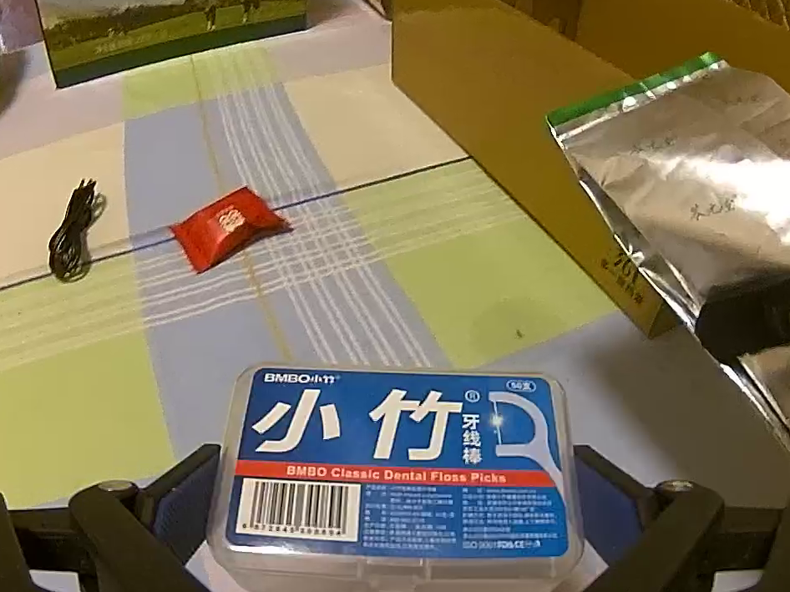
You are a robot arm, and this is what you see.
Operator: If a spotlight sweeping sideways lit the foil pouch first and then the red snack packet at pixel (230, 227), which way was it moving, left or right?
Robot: left
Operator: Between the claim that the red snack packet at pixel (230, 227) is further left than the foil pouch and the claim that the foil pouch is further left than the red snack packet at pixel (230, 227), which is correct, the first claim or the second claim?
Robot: the first claim
